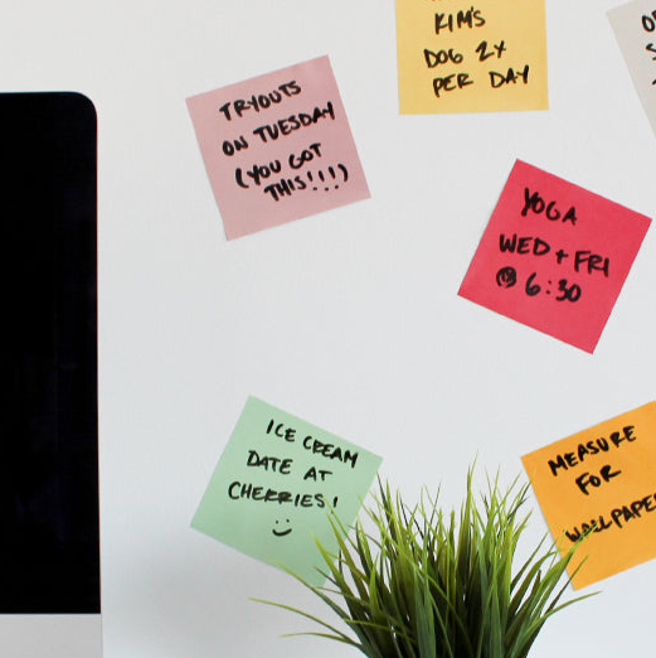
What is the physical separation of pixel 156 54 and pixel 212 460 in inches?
12.7

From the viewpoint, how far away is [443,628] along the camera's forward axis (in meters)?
0.79

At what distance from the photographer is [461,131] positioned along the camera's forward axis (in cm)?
97

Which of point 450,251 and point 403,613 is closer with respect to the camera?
point 403,613

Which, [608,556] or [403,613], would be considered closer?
[403,613]

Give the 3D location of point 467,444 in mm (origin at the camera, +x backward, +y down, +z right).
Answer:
(-966, 91, 111)

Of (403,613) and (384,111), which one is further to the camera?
(384,111)

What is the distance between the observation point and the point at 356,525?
0.94 m

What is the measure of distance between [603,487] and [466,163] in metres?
0.28

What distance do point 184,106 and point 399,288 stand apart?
221 millimetres

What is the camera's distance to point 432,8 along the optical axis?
0.97 m

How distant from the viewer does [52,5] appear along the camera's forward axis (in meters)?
0.99

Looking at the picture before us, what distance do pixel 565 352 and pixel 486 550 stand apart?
0.72 ft

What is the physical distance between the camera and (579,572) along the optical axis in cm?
95

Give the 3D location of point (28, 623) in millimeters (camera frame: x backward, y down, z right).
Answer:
(-821, 196, -200)

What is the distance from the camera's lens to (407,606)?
0.81 m

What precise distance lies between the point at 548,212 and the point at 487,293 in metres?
0.08

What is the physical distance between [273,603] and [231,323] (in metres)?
0.22

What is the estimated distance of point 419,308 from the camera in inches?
38.2

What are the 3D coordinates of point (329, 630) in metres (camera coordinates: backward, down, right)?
(-0.97, 0.24, 0.00)

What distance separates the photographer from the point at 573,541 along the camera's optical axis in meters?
0.96
